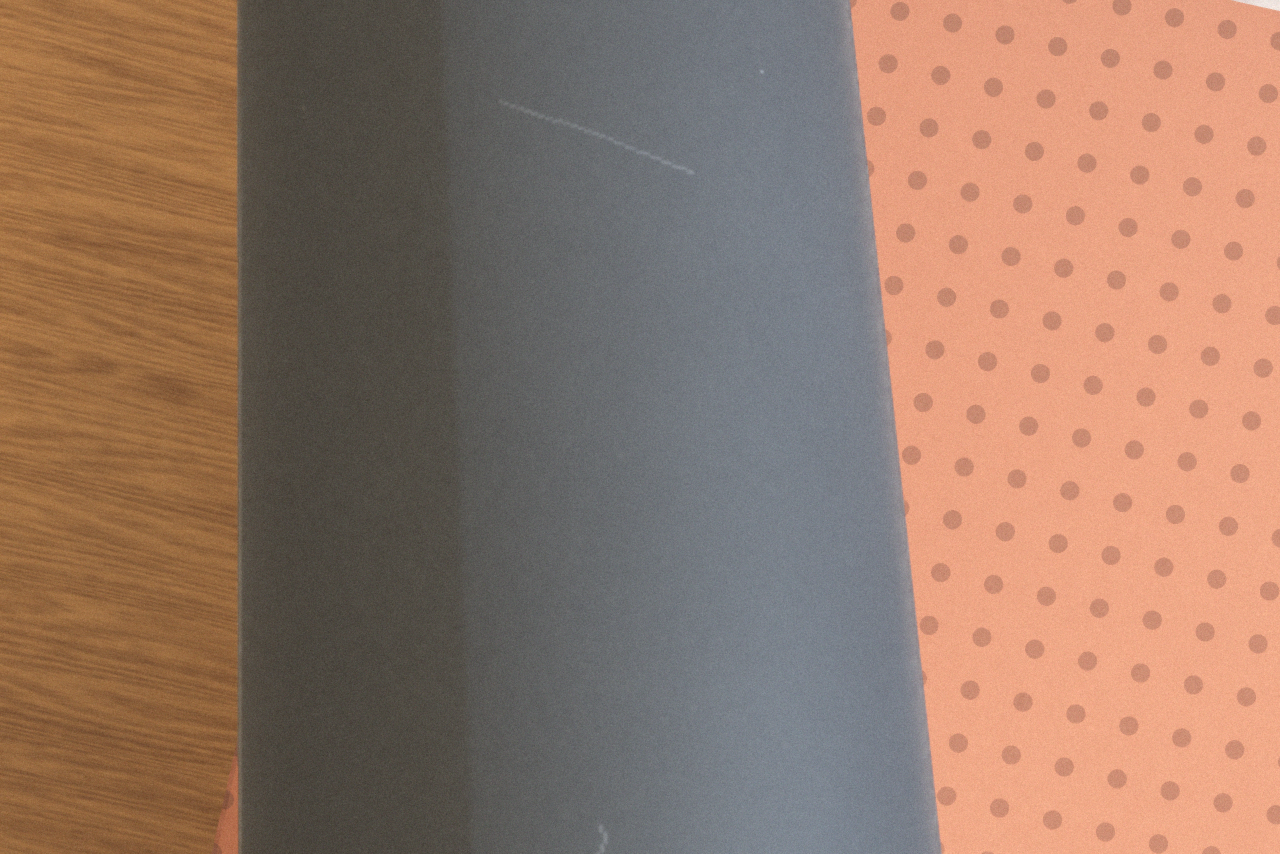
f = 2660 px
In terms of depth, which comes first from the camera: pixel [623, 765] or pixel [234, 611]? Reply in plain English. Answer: Pixel [623, 765] is closer to the camera.
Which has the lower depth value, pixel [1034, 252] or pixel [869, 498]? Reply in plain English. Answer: Pixel [869, 498], it seems.
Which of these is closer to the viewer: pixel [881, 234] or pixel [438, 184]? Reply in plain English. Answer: Going with pixel [438, 184].
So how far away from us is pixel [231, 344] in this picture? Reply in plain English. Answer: Depth: 1.608 m.
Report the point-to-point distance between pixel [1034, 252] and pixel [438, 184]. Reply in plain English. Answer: The distance is about 0.693 m.
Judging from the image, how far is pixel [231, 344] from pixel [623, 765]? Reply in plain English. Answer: Best guess: 1.375 m.
